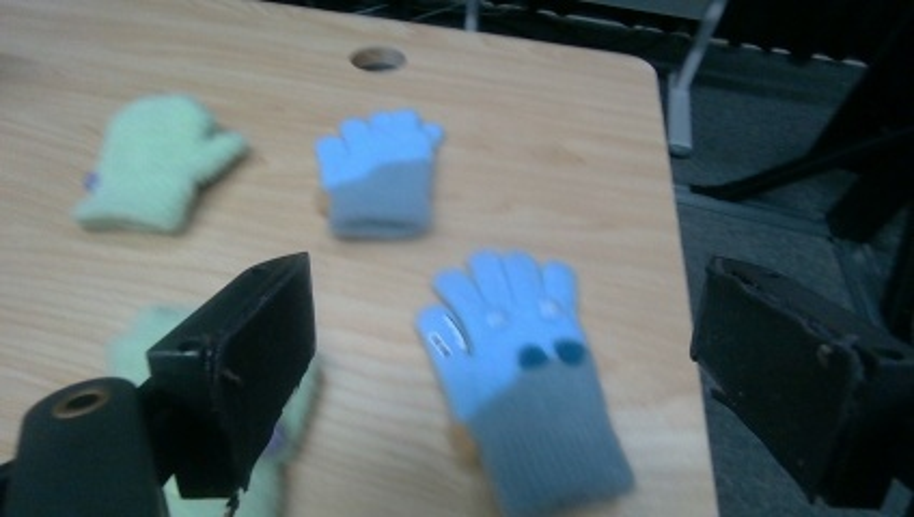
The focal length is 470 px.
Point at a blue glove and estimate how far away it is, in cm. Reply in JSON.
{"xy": [378, 175], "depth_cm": 29.3}
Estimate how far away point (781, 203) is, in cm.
126.0
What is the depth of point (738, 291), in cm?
7.8
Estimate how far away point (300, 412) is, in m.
0.20
